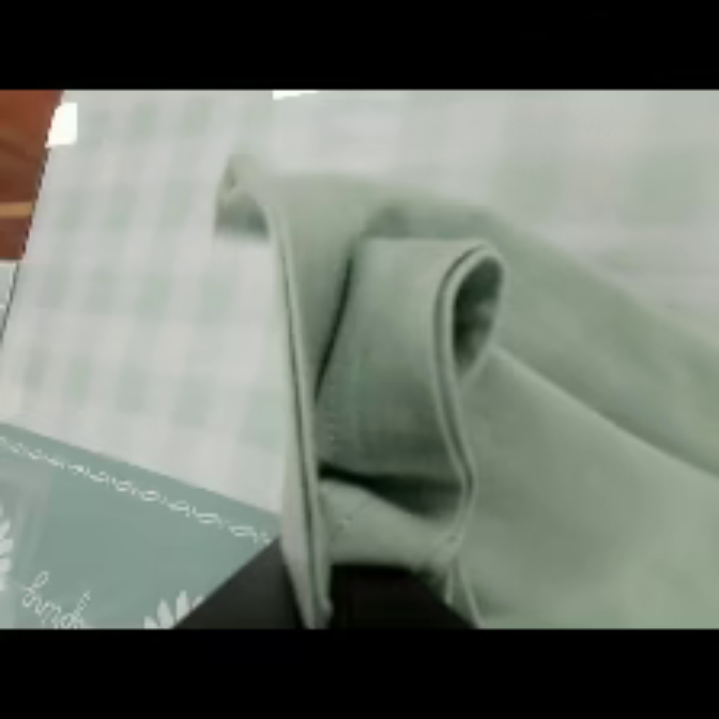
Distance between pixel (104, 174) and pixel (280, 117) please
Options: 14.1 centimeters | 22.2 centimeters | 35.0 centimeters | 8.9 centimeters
22.2 centimeters
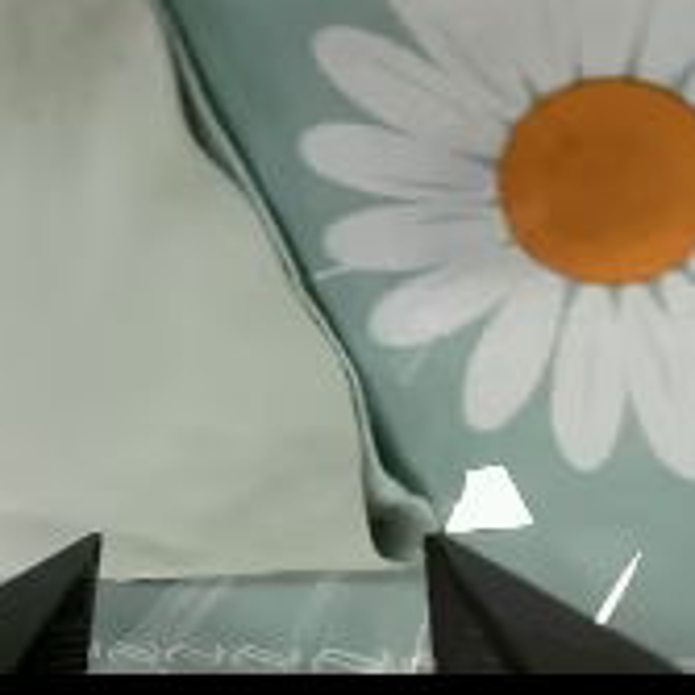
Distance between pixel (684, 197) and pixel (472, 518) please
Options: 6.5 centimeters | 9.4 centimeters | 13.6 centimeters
9.4 centimeters
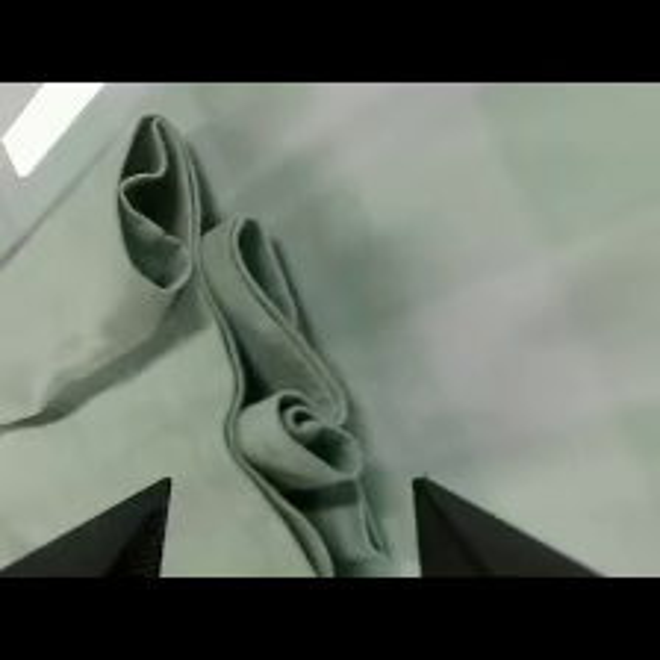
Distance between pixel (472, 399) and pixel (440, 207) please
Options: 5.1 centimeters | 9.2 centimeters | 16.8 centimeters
5.1 centimeters
